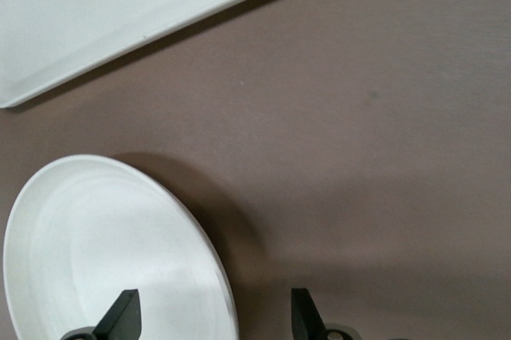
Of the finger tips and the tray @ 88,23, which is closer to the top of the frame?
the tray @ 88,23
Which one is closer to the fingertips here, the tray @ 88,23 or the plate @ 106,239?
plate
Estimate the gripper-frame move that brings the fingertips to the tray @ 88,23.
left: 8.1 cm, up: 15.1 cm, forward: 6.2 cm
